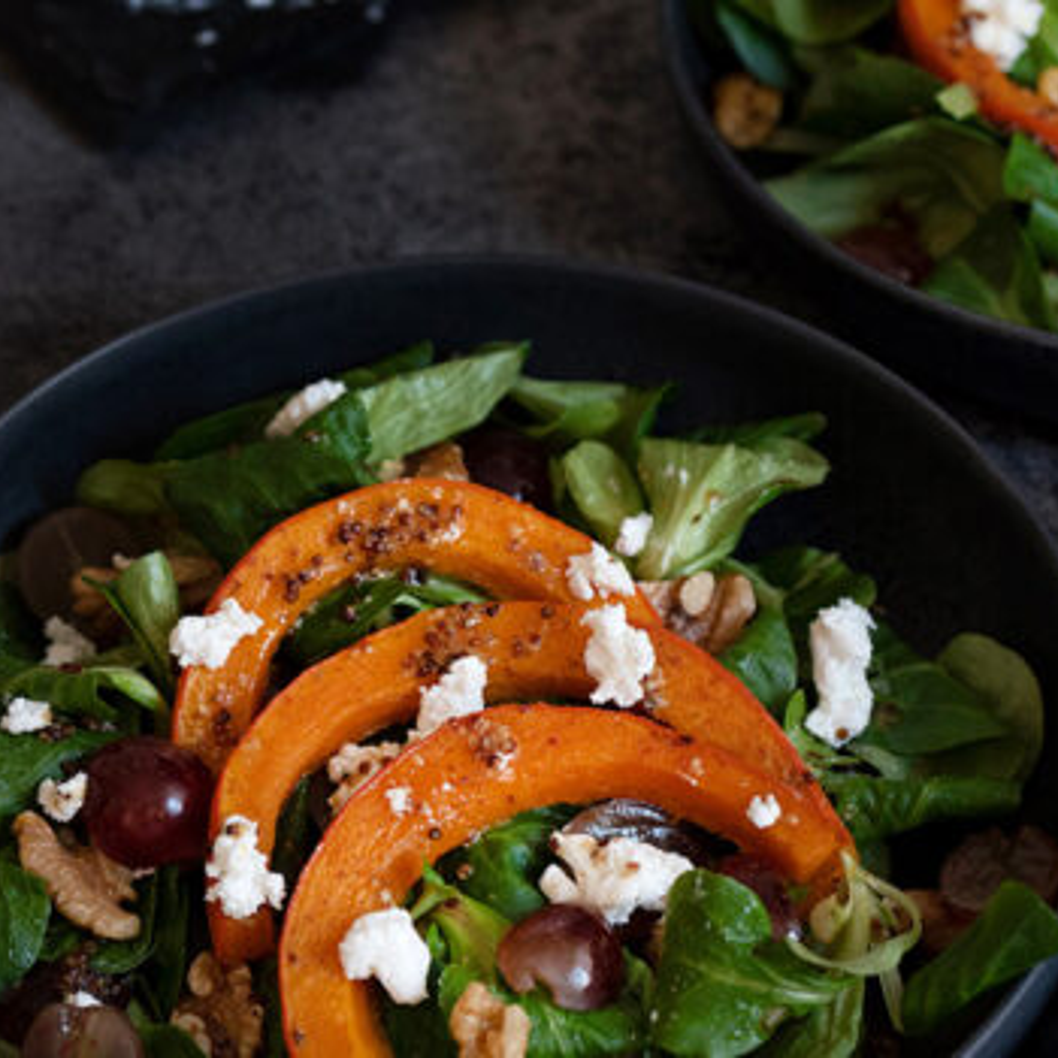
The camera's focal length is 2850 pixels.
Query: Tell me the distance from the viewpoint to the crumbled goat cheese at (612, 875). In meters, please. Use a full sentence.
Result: From where the picture was taken, the crumbled goat cheese at (612, 875) is about 0.497 m away.
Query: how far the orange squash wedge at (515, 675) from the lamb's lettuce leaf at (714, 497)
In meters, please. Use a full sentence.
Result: The lamb's lettuce leaf at (714, 497) lies at a distance from the orange squash wedge at (515, 675) of about 0.061 m.
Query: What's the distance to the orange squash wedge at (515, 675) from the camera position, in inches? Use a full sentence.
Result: From the lens, the orange squash wedge at (515, 675) is about 20.7 in away.
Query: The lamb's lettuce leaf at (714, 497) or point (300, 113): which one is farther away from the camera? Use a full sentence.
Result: Of the lamb's lettuce leaf at (714, 497) and point (300, 113), the camera is farther from point (300, 113).
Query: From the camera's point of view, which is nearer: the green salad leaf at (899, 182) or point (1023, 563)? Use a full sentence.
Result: Of the two, the green salad leaf at (899, 182) and point (1023, 563), the one nearest the camera is point (1023, 563).
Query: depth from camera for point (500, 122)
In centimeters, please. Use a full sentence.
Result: The distance between the lens and point (500, 122) is 72.2 cm.
